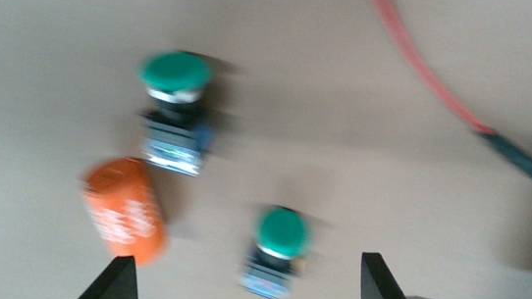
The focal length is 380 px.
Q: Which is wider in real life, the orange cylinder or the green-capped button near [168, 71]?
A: the orange cylinder
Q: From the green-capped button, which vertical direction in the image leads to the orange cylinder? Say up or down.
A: down
